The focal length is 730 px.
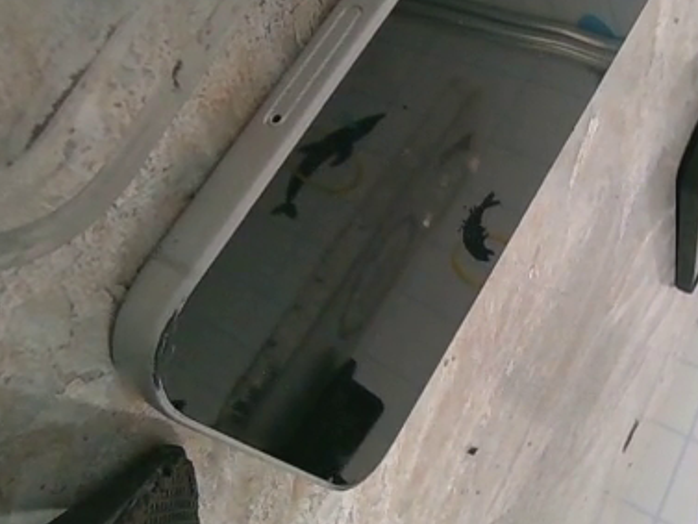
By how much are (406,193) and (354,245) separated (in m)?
0.01

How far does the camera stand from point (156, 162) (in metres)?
0.08

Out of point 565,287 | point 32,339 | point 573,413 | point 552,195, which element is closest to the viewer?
point 32,339

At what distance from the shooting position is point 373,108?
9.4 centimetres

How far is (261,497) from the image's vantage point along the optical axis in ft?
0.40

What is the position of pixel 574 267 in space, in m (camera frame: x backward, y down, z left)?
(-0.226, 0.002, -0.072)

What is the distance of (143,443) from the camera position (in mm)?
95

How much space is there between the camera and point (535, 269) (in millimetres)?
195

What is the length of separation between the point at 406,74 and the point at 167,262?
4.0cm

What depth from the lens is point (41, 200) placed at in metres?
0.07

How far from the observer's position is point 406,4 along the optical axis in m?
0.09

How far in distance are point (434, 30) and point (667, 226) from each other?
0.895 feet

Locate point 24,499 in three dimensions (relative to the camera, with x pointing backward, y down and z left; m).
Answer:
(-0.083, 0.025, 0.034)

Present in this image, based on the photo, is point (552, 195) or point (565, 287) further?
point (565, 287)

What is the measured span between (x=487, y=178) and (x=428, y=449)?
76 millimetres

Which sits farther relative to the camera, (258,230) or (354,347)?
(354,347)

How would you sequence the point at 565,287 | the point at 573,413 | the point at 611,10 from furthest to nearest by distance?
the point at 573,413 > the point at 565,287 > the point at 611,10

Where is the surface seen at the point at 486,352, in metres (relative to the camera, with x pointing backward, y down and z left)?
(-0.184, 0.023, -0.035)

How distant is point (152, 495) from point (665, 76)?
220 mm

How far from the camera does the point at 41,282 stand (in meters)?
0.07

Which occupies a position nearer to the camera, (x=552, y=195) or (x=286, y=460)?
(x=286, y=460)

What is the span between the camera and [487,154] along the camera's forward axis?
126 millimetres
